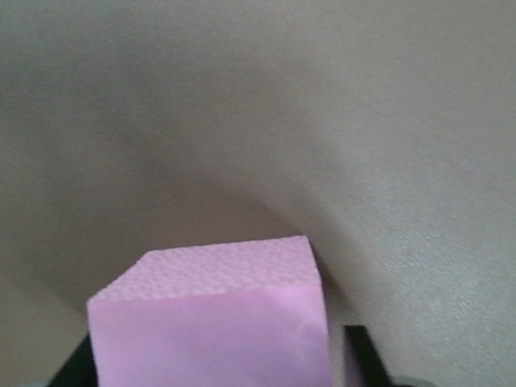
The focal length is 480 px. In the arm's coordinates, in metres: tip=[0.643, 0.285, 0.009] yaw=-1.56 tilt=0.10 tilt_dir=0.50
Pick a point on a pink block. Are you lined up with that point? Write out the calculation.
Pink block: pixel (217, 355)
Going straight down, the gripper lands at: (230, 339)
Offset right in the image ≈ 0.002 m
Offset up in the image ≈ 0.015 m (measured parallel to the ground, though from here the point appears below the landing spot)
Image right, in the arm's axes = (cos(yaw), sin(yaw)) = (cos(-1.56), sin(-1.56)) = (0.011, -1.000)
Image up, in the arm's axes = (-sin(yaw), cos(yaw)) = (1.000, 0.011)
Move = offset right × image right + offset up × image up = 0.002 × (0.011, -1.000) + 0.015 × (1.000, 0.011) = (0.015, -0.002) m
Goal = tip + move = (0.643, 0.285) + (0.015, -0.002) = (0.658, 0.283) m
Length of the move = √(0.015² + (-0.002)²) = 0.015 m
Lined up (within 0.02 m)? 0.015 < 0.02, so yes
